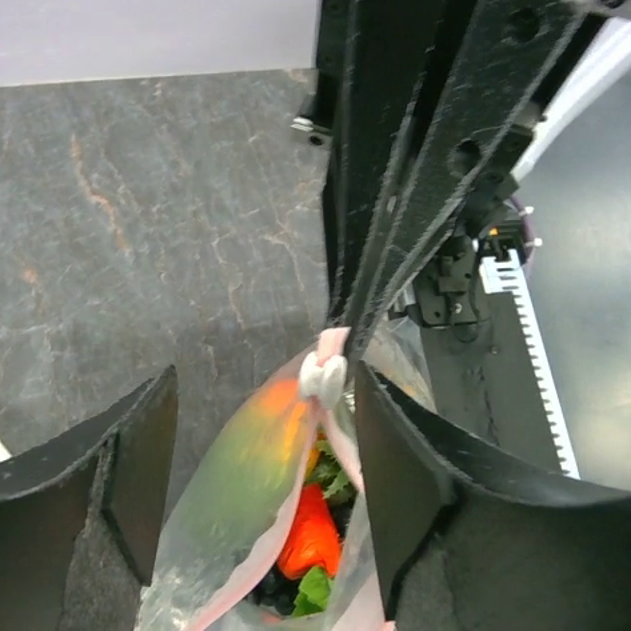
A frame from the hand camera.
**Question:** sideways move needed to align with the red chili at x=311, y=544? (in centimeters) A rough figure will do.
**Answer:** right: 3

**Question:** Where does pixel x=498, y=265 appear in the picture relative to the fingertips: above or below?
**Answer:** above

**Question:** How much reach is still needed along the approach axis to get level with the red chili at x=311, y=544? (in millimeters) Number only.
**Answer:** 10

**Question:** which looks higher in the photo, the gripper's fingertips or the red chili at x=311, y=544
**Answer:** the gripper's fingertips

